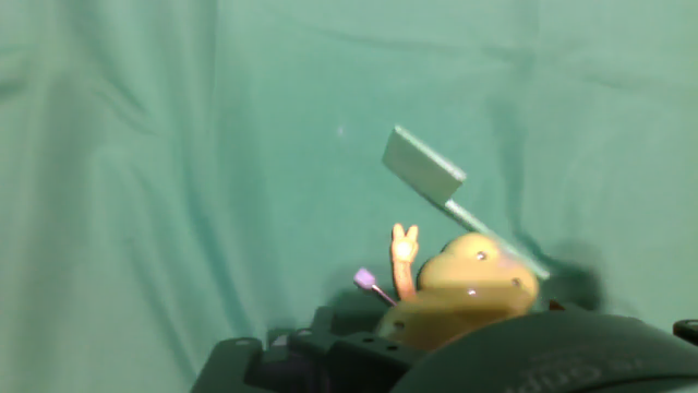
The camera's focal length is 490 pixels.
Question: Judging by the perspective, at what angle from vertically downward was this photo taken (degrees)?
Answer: approximately 3°

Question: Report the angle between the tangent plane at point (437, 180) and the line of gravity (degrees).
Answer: approximately 43°

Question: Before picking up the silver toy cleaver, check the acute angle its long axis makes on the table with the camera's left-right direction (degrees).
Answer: approximately 40°

